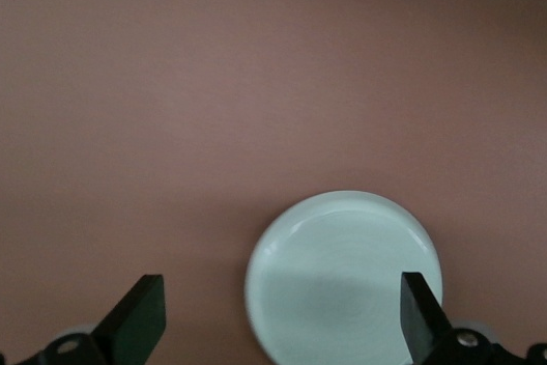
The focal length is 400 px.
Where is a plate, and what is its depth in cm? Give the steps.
Position in the image: (328, 262)
Endpoints: (246, 282), (441, 282)
Span in pixels = 441 - 246 = 195 px
True span ≈ 17.8 cm
Depth = focal length × true span / span in pixels = 400 × 17.8 / 195 = 36.5 cm
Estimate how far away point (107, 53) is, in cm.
36.4
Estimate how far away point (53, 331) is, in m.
0.359
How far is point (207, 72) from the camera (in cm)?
37.0
